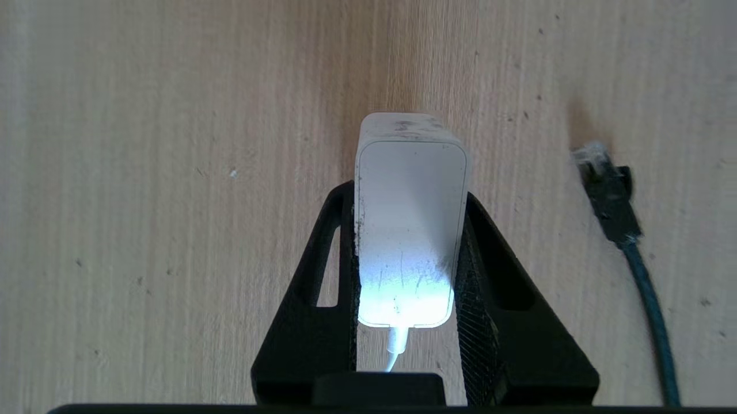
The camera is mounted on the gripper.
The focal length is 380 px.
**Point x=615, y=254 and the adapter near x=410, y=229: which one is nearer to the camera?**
The adapter near x=410, y=229 is nearer.

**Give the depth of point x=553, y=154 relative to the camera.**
14.2 cm or so.

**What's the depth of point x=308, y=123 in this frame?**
14.1 cm from the camera.

